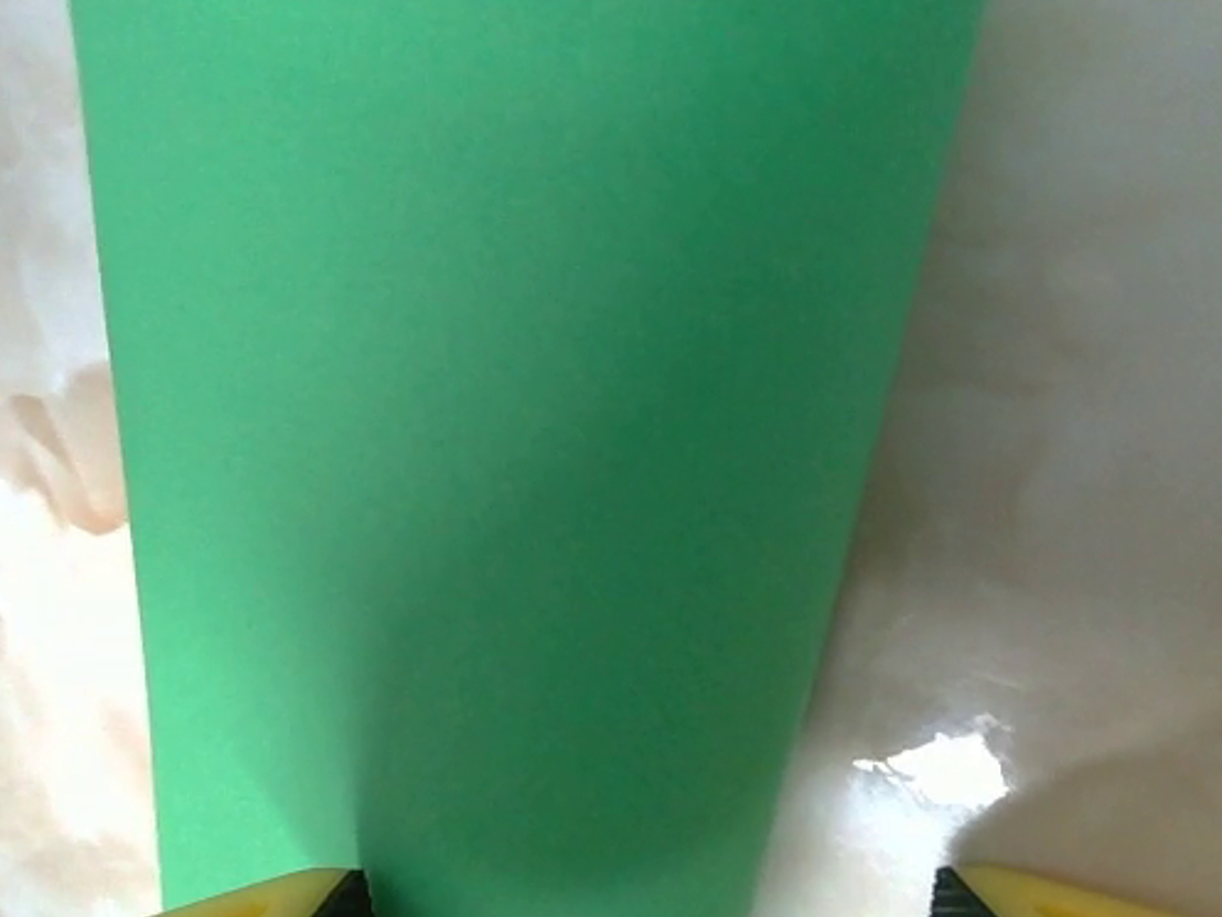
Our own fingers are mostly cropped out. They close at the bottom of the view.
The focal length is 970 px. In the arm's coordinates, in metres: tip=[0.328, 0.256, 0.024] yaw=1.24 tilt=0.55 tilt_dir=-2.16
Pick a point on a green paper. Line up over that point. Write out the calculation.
Green paper: pixel (512, 256)
Where the gripper would land: (689, 872)
Error right in the picture ~ -0.018 m
Error up in the picture ~ 0.061 m
Picture right, in the arm's axes = (cos(yaw), sin(yaw)) = (cos(1.24), sin(1.24)) = (0.325, 0.946)
Picture up, in the arm's axes = (-sin(yaw), cos(yaw)) = (-0.946, 0.325)
Move = error right * picture right + error up * picture up = -0.018 * (0.325, 0.946) + 0.061 * (-0.946, 0.325) = (-0.064, 0.003) m
Target = tip + move = (0.328, 0.256) + (-0.064, 0.003) = (0.264, 0.259) m
Distance to move = sqrt((-0.064)**2 + 0.003**2) = 0.064 m
Lined up already (within 0.02 m)? 0.064 >= 0.02, so no
